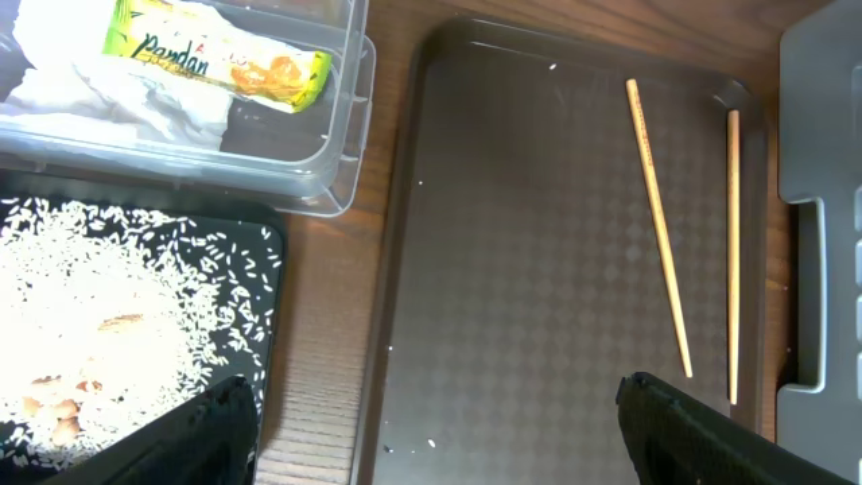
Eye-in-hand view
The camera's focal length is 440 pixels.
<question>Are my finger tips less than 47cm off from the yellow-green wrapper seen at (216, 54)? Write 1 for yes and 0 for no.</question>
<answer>1</answer>
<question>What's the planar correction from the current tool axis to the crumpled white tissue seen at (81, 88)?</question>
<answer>21.9cm to the left, then 4.0cm up</answer>
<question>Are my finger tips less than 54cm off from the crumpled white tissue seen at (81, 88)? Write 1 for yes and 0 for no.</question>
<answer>1</answer>
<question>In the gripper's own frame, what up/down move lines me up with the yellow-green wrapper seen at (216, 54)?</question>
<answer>5.8cm up</answer>
